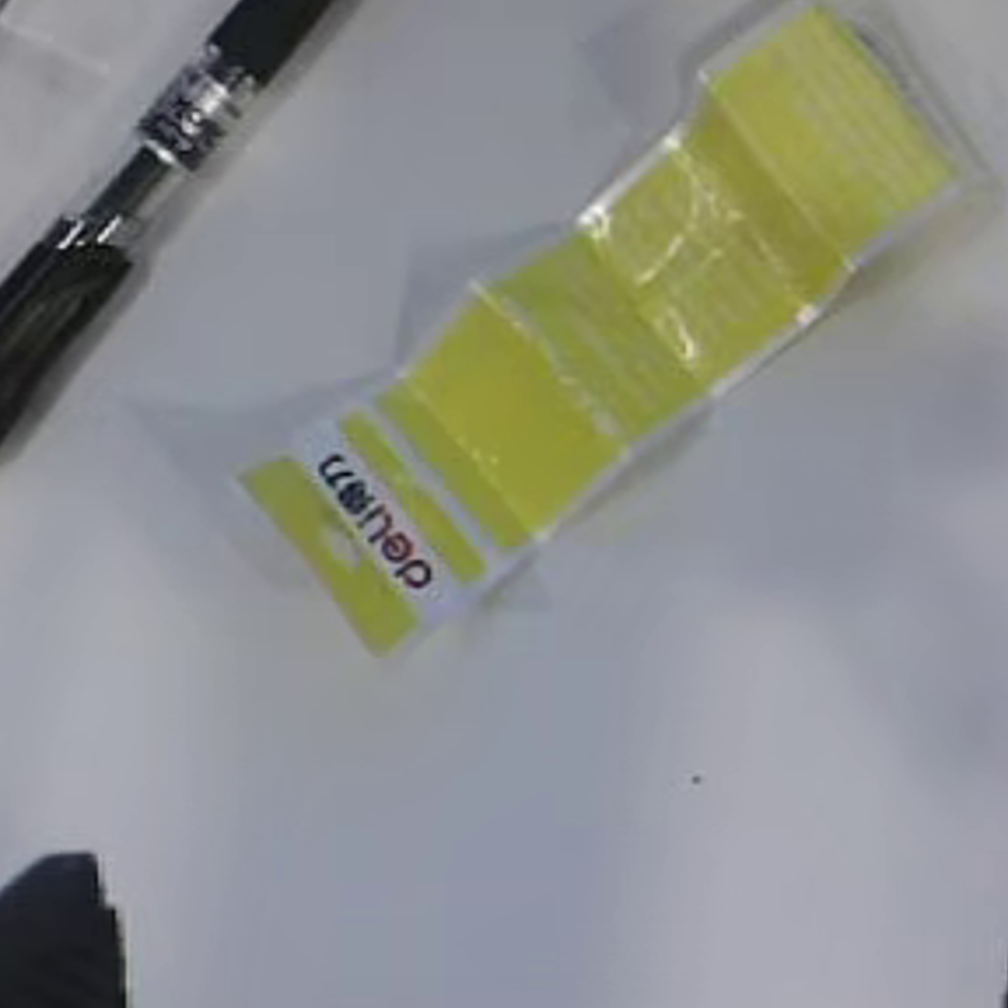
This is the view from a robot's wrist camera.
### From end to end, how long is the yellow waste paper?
Approx. 116 mm

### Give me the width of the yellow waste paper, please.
Approx. 35 mm

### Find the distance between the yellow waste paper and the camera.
Approx. 256 mm

